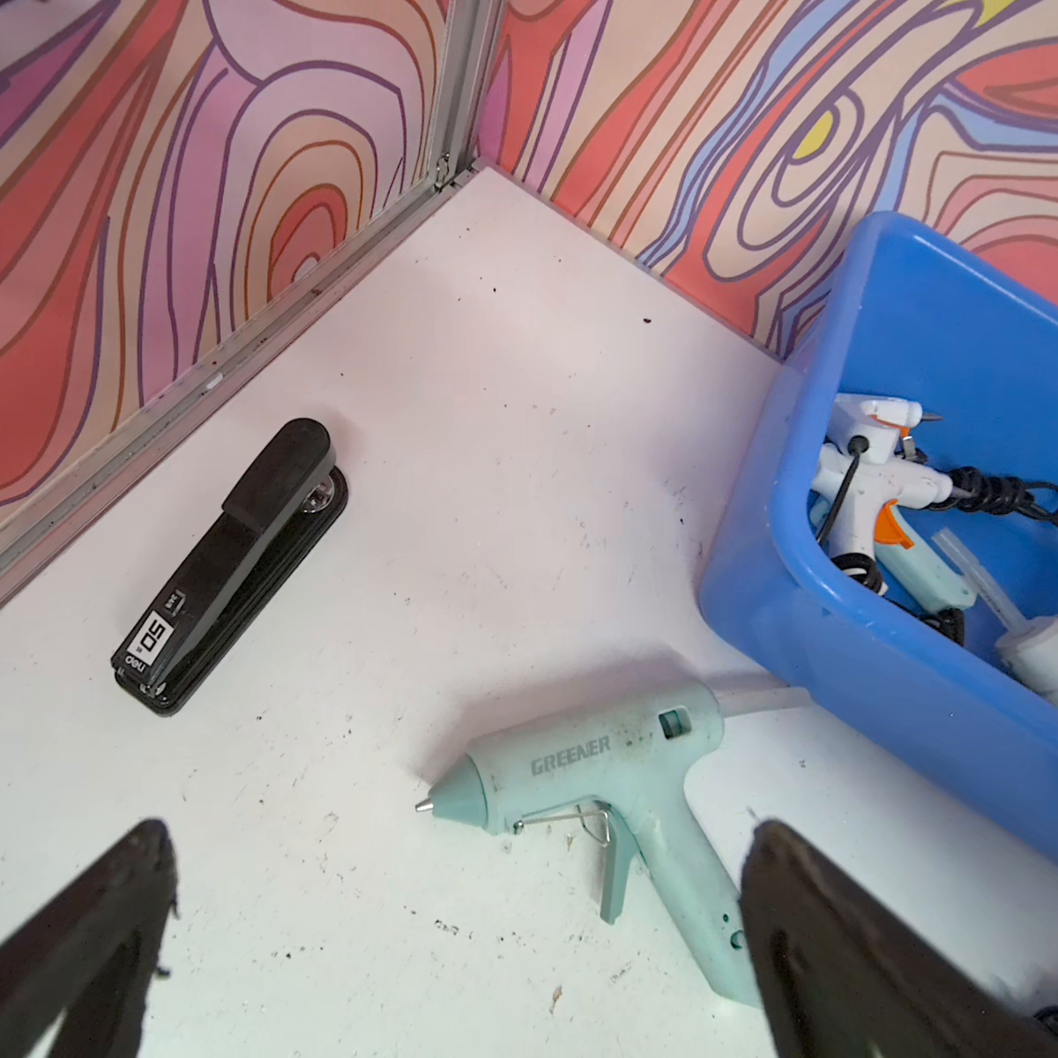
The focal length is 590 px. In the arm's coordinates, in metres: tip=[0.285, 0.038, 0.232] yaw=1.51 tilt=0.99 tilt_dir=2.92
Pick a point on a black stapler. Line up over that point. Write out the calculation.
Black stapler: at (238, 567)
Going straight down, the gripper lands at: (350, 864)
Error right in the image: about -0.066 m
Error up in the image: about 0.116 m
Image right, in the arm's axes = (cos(yaw), sin(yaw)) = (cos(1.51), sin(1.51)) = (0.061, 0.998)
Image up, in the arm's axes = (-sin(yaw), cos(yaw)) = (-0.998, 0.061)
Move = error right * image right + error up * image up = -0.066 * (0.061, 0.998) + 0.116 * (-0.998, 0.061) = (-0.120, -0.059) m
Goal = tip + move = (0.285, 0.038) + (-0.120, -0.059) = (0.165, -0.021) m
Length of the move = sqrt((-0.120)^2 + (-0.059)^2) = 0.134 m
Lined up before the move (within 0.02 m)? 0.134 >= 0.02, so no
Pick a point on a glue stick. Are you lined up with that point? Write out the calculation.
Glue stick: at (764, 702)
Going straight down, the gripper lands at: (350, 864)
Error right in the image: about 0.249 m
Error up in the image: about 0.081 m
Image right, in the arm's axes = (cos(yaw), sin(yaw)) = (cos(1.51), sin(1.51)) = (0.061, 0.998)
Image up, in the arm's axes = (-sin(yaw), cos(yaw)) = (-0.998, 0.061)
Move = error right * image right + error up * image up = 0.249 * (0.061, 0.998) + 0.081 * (-0.998, 0.061) = (-0.066, 0.253) m
Goal = tip + move = (0.285, 0.038) + (-0.066, 0.253) = (0.219, 0.291) m
Length of the move = sqrt((-0.066)^2 + 0.253^2) = 0.261 m
Lined up (within 0.02 m)? 0.261 >= 0.02, so no
